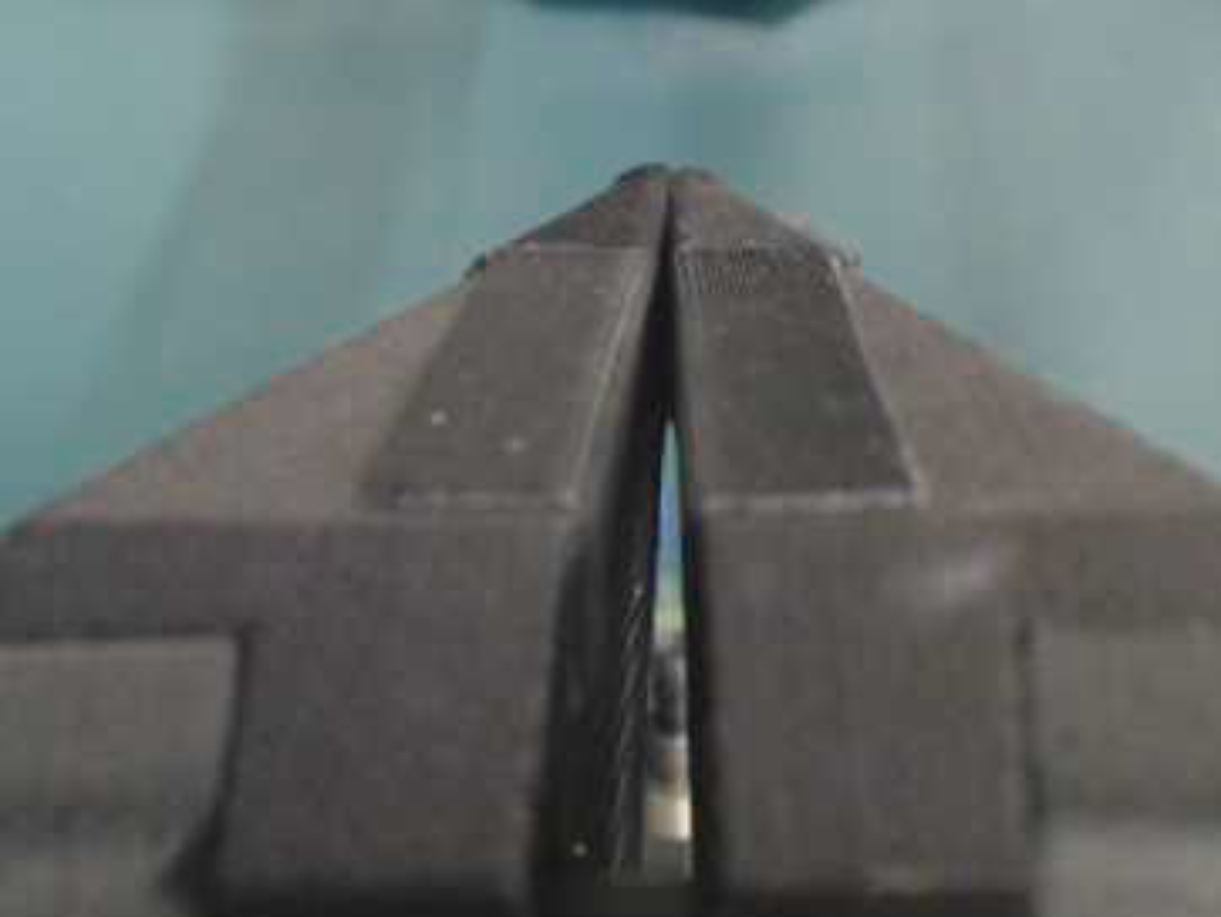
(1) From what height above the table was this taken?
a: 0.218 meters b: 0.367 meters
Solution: b: 0.367 meters
